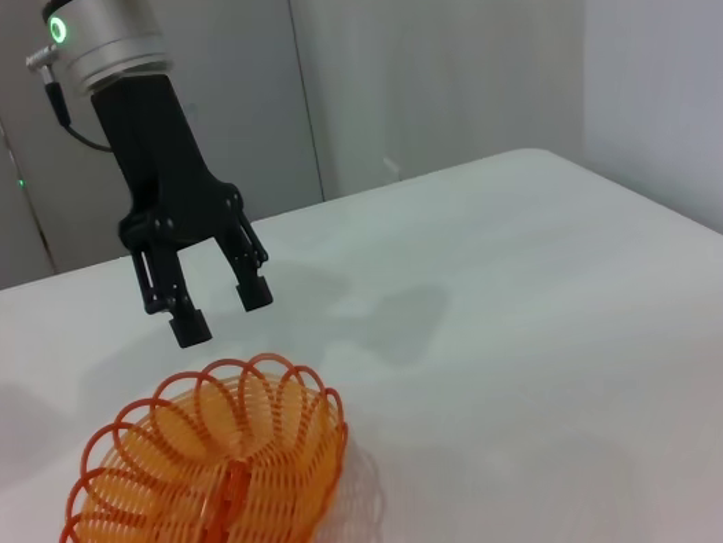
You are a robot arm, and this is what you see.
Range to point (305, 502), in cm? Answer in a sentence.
Measured from the camera, point (305, 502) is 43.8 cm away.

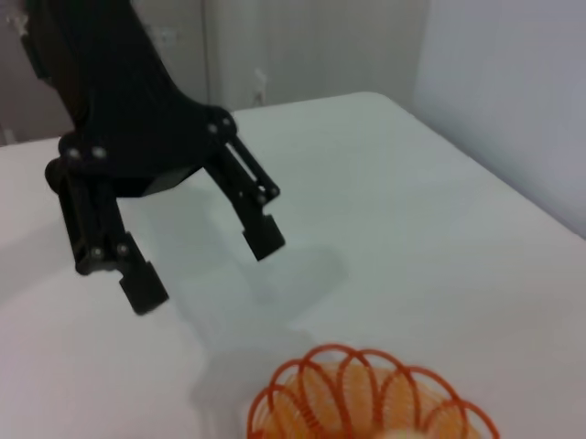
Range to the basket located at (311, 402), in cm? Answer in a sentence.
Measured from the camera, the basket located at (311, 402) is 32.9 cm away.

